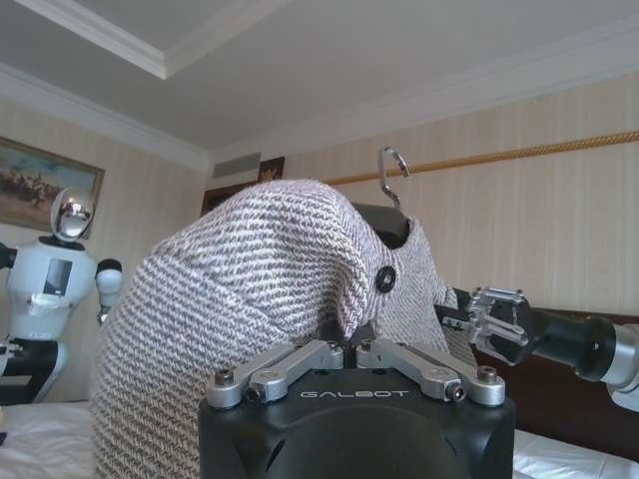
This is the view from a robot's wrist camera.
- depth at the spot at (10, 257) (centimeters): 148
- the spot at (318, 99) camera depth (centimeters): 278
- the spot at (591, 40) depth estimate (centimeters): 187
